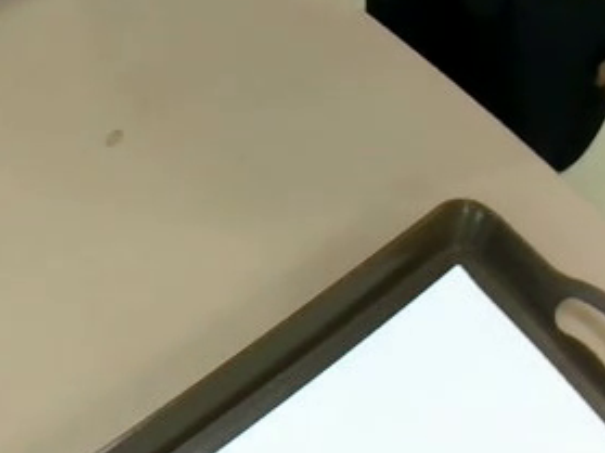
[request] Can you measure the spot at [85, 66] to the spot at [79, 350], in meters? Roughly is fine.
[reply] That's roughly 0.25 m.
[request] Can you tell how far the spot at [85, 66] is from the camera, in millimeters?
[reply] It's about 607 mm away.
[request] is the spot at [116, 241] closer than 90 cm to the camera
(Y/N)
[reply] Y
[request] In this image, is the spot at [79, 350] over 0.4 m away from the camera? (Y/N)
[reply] Y
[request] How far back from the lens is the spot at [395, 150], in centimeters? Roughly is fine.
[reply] 58 cm.
